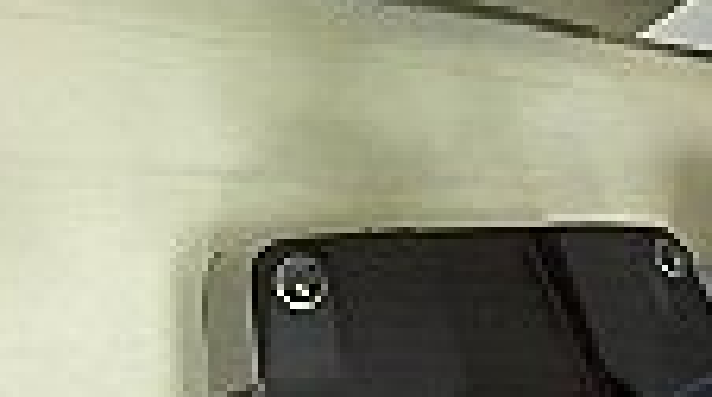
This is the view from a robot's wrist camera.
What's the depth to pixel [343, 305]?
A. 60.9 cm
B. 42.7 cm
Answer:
A.
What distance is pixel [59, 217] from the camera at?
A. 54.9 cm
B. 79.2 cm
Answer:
B.
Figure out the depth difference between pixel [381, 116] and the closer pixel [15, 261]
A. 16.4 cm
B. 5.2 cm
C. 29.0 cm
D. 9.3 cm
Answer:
C.
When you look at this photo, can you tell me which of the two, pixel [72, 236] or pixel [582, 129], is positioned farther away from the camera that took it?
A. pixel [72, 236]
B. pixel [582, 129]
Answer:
B.
